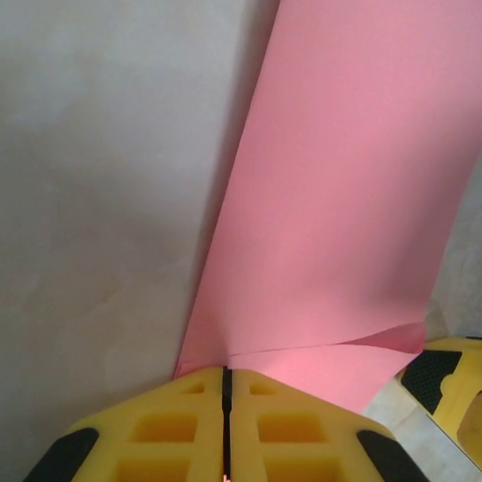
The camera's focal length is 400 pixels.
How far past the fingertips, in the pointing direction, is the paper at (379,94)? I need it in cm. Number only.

3.9

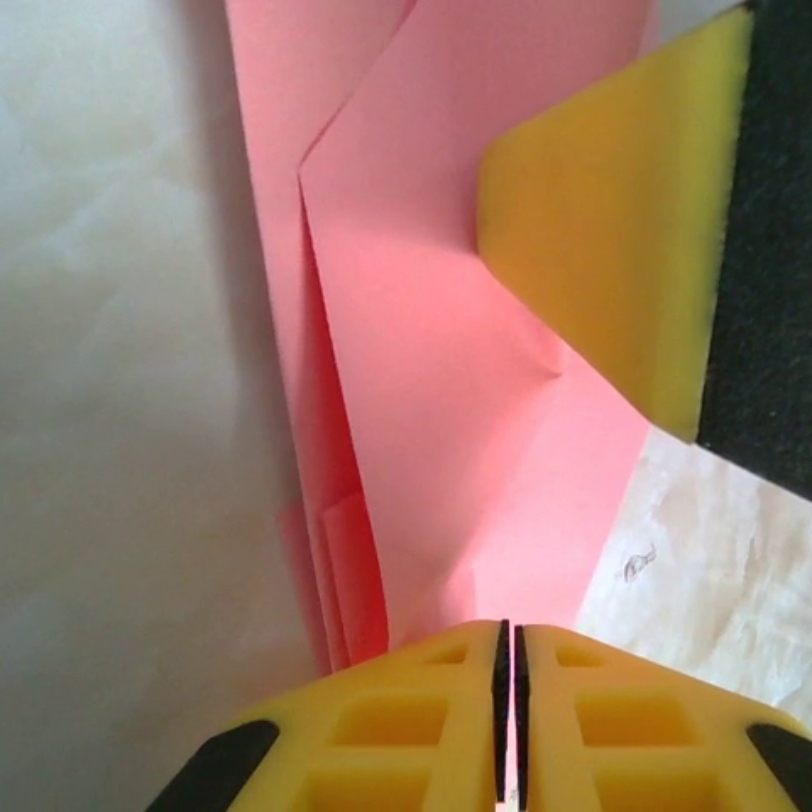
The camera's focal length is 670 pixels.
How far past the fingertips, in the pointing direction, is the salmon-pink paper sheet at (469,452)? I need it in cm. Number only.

2.0

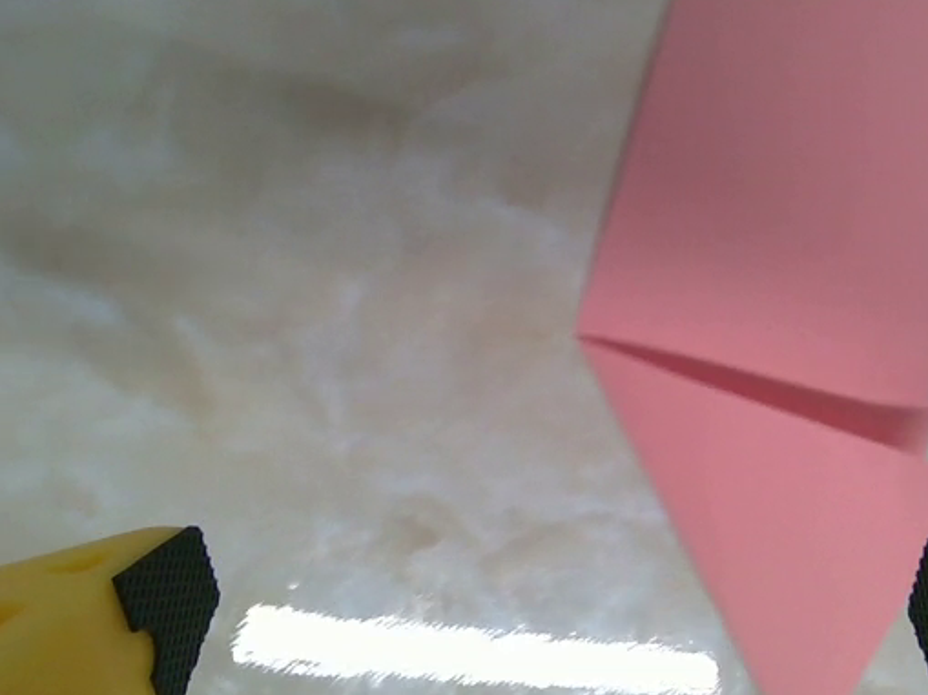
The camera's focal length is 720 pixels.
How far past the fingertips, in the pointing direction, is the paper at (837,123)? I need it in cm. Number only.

11.2

